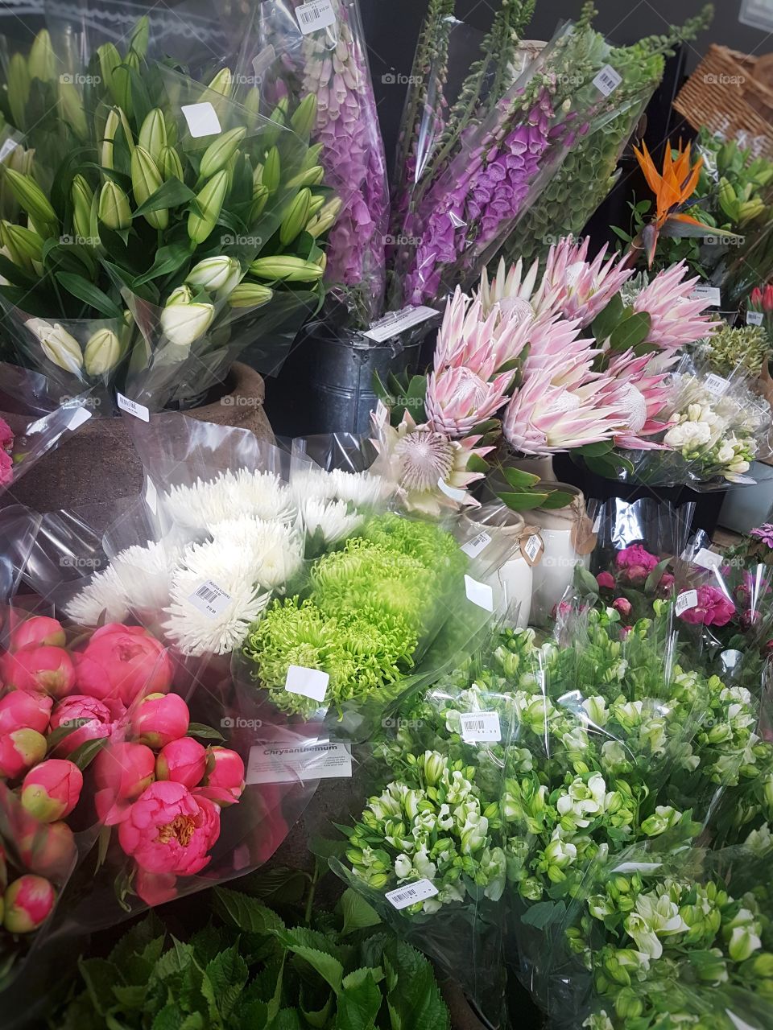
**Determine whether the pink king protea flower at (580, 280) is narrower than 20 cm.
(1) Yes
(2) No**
1

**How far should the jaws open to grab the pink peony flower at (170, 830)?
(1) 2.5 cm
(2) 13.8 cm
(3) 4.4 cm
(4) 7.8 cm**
4

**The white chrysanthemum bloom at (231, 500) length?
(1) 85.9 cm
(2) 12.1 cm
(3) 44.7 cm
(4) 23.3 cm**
2

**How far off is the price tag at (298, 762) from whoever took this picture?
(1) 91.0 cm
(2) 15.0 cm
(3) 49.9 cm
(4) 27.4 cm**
1

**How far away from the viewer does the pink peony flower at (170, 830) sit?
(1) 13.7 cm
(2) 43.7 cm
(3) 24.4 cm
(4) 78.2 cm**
4

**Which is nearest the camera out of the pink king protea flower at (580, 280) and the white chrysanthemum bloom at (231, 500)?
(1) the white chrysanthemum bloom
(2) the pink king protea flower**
1

